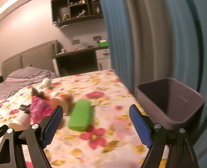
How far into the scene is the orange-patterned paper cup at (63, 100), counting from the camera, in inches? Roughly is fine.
~12 in
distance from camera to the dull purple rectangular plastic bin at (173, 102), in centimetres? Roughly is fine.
~39 cm
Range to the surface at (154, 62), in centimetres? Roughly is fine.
~46 cm
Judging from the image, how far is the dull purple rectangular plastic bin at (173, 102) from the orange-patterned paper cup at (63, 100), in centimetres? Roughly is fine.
~50 cm
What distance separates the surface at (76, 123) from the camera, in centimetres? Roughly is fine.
~25 cm
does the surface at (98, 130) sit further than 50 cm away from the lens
Nope
